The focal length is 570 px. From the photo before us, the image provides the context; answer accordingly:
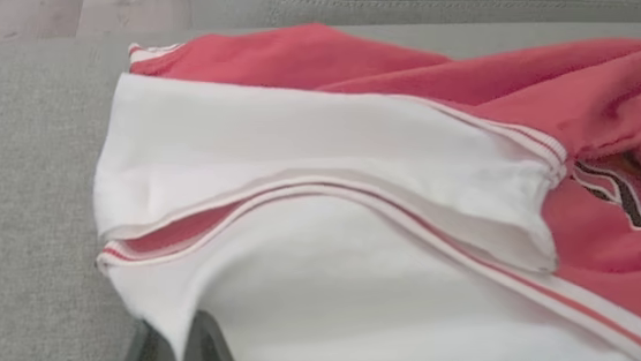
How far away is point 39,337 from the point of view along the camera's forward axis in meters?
0.156

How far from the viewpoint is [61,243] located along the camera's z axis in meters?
0.189

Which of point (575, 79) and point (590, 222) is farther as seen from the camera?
point (575, 79)

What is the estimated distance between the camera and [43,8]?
135.0 cm

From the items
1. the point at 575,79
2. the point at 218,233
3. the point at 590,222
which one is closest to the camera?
the point at 218,233

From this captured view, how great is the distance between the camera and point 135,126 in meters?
0.177

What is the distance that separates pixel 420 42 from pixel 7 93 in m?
0.242

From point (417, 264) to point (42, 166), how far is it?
164 mm

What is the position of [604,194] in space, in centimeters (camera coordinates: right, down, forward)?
(10.3, 0.7, 24.1)

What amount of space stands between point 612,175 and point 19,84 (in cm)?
27.5

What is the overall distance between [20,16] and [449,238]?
1.425 m

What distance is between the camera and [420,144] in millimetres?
190

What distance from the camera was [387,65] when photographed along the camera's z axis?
279mm

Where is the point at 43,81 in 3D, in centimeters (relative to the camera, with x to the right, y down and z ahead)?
(-14.6, -5.5, 29.0)

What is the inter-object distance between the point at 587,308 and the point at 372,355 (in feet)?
0.198

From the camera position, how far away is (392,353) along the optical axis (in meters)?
0.133

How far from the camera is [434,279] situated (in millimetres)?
147

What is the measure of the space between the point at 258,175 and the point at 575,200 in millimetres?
128

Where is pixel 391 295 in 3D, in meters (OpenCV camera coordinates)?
(0.017, 0.028, 0.142)

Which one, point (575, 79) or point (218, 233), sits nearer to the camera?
point (218, 233)

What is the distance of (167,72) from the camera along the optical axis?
0.876ft

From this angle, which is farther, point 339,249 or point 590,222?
point 590,222

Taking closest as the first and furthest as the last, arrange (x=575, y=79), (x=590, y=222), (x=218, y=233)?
(x=218, y=233) < (x=590, y=222) < (x=575, y=79)
